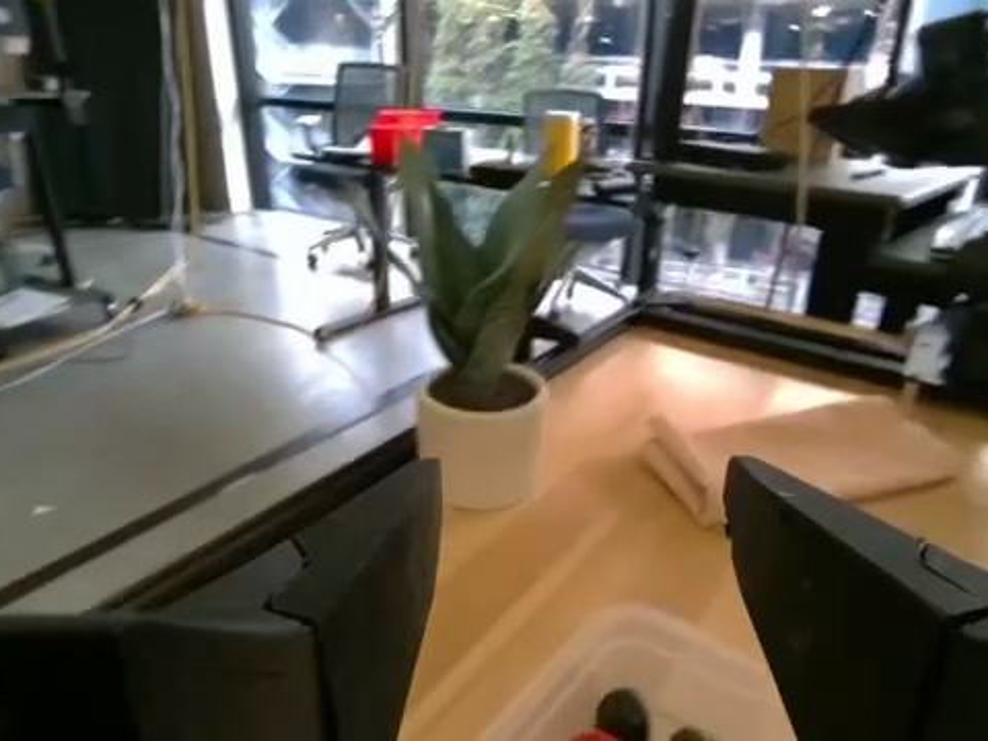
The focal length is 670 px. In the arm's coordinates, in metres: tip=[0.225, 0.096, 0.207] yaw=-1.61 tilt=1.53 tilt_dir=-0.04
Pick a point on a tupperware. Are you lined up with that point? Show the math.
Tupperware: at (684, 643)
Spot straight below the gripper: below the picture
Offset right in the picture ~ 0.075 m
Offset up in the picture ~ 0.147 m
Picture right, in the arm's axes = (cos(yaw), sin(yaw)) = (cos(-1.61), sin(-1.61)) = (-0.039, -0.999)
Picture up, in the arm's axes = (-sin(yaw), cos(yaw)) = (0.999, -0.039)
Move = offset right * picture right + offset up * picture up = 0.075 * (-0.039, -0.999) + 0.147 * (0.999, -0.039) = (0.144, -0.081) m
New position = tip + move = (0.225, 0.096) + (0.144, -0.081) = (0.369, 0.015) m
Length of the move = sqrt(0.144**2 + (-0.081)**2) = 0.165 m
Lined up (within 0.02 m)? 0.165 >= 0.02, so no
